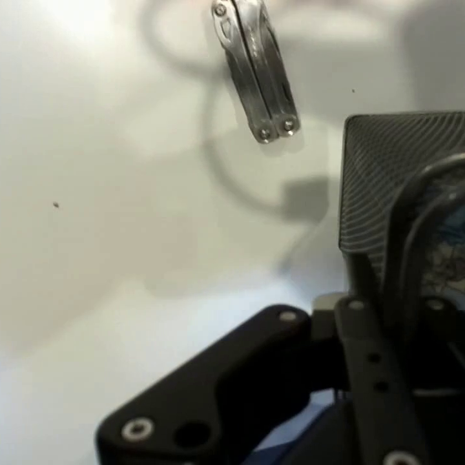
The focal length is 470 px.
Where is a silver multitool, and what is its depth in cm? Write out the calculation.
Position in the image: (257, 71)
Opposite edges: (229, 75), (282, 58)
Span in the image = √((282 − 229)² + (75 − 58)²) = 56 px
True span ≈ 3.5 cm
Depth = focal length × true span / span in the image = 470 × 3.5 / 56 = 29.4 cm
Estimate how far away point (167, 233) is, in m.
0.35
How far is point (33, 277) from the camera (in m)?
0.34
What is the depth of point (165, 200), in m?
0.34
